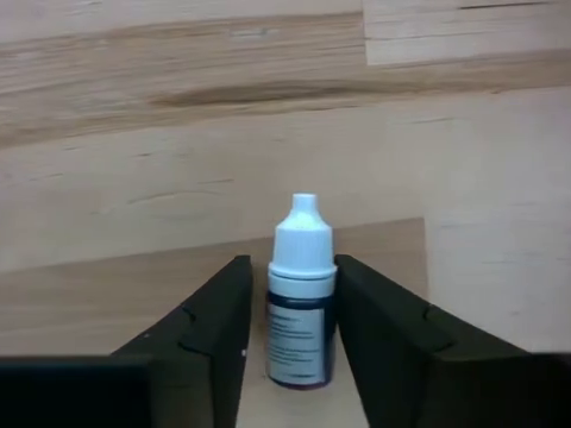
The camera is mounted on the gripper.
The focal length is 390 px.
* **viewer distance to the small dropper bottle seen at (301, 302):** 3.9 inches
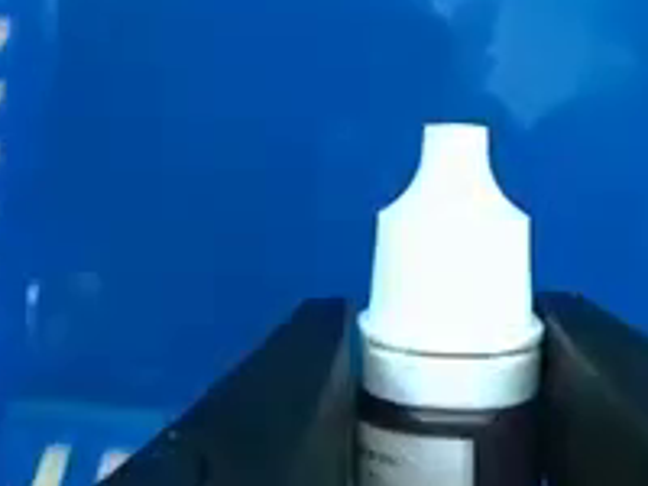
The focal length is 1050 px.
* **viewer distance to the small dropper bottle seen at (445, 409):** 3.7 inches
